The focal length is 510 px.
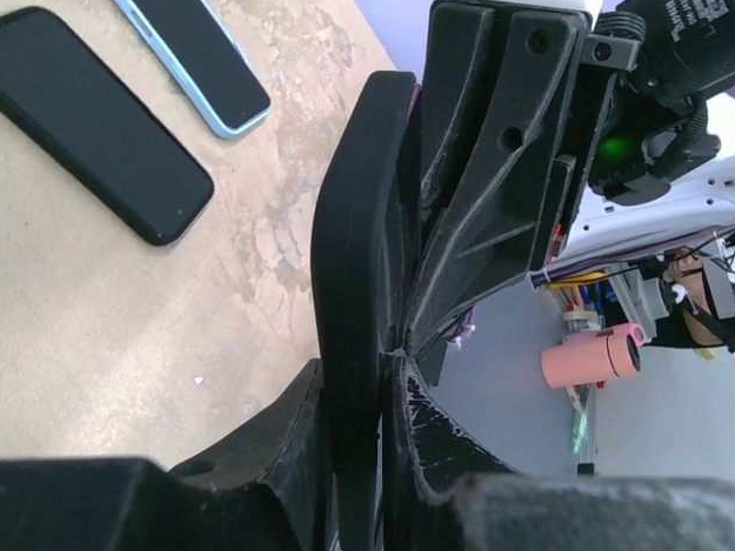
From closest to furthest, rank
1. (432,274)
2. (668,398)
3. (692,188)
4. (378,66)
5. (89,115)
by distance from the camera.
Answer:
(432,274)
(89,115)
(692,188)
(378,66)
(668,398)

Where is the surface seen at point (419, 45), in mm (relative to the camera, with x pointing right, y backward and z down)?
(72, -696, -318)

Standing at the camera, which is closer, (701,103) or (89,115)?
(701,103)

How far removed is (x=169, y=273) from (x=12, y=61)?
0.479ft

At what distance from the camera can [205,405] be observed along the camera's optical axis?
1.107 feet

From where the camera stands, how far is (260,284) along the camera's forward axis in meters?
0.404

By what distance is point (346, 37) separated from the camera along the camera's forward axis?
0.616m

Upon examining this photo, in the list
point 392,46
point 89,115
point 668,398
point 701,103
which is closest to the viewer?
point 701,103

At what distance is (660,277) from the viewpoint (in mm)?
1407

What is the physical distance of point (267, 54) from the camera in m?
0.487

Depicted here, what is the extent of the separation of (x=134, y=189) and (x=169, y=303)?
76mm

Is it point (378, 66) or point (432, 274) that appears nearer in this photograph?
point (432, 274)

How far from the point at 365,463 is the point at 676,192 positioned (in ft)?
1.443

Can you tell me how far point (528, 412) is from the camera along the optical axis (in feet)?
2.346

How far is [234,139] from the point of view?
0.424m

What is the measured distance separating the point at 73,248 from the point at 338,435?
25.8cm

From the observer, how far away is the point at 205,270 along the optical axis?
36.7 cm

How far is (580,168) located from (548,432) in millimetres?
649

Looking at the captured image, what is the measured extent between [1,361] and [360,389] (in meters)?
0.240

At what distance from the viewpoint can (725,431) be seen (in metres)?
2.306

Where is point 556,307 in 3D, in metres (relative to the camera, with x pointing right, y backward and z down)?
(0.356, -0.932, 0.059)

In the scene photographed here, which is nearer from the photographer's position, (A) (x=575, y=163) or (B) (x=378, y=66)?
(A) (x=575, y=163)

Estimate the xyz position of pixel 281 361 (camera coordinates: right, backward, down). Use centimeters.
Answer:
(-6.7, -39.8, 6.7)
